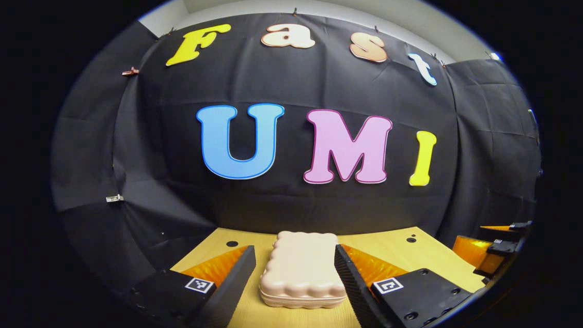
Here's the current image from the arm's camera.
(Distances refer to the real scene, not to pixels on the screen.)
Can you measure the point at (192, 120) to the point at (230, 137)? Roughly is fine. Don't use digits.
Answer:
Two hundred two millimetres.
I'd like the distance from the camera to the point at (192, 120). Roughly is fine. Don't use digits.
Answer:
Five hundred eighty-seven millimetres.
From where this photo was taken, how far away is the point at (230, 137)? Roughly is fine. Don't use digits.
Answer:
Six hundred three millimetres.
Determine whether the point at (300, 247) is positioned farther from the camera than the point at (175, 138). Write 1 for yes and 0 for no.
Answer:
0
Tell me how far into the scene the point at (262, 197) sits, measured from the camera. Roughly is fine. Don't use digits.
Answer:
Six hundred seventy millimetres.
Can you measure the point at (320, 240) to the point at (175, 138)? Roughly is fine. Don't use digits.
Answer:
Seven hundred fifty-one millimetres.
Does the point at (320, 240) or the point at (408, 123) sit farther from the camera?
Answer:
The point at (408, 123).
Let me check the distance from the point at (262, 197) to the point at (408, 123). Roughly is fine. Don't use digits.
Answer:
Seven hundred forty-seven millimetres.
